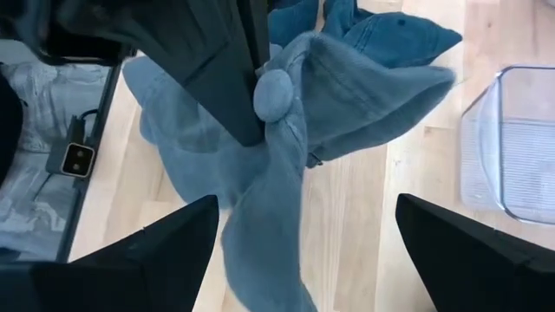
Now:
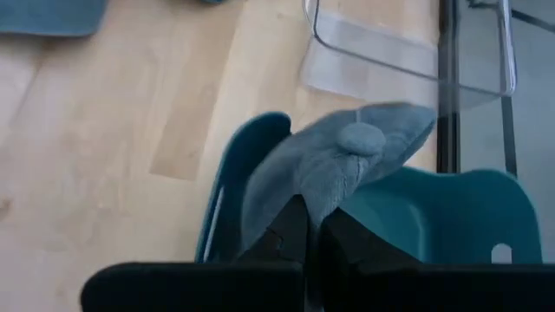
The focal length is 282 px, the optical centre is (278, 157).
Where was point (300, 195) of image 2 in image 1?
on the gripper
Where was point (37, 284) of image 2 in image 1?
out of view
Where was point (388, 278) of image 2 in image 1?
on the gripper
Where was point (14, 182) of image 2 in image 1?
out of view
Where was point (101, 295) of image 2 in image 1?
on the gripper
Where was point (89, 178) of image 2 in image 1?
out of view
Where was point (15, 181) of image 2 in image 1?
out of view
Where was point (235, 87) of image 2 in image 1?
hidden
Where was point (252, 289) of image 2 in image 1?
on the gripper
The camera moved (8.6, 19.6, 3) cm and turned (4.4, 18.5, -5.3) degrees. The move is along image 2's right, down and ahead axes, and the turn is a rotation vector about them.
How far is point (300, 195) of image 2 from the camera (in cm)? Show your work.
Same point in image 1: it moves with the camera, so can't triangulate
Estimated depth ~ 10.1 cm
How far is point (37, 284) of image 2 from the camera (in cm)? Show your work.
Same point in image 1: out of view, so can't triangulate
Estimated depth ~ 25.0 cm
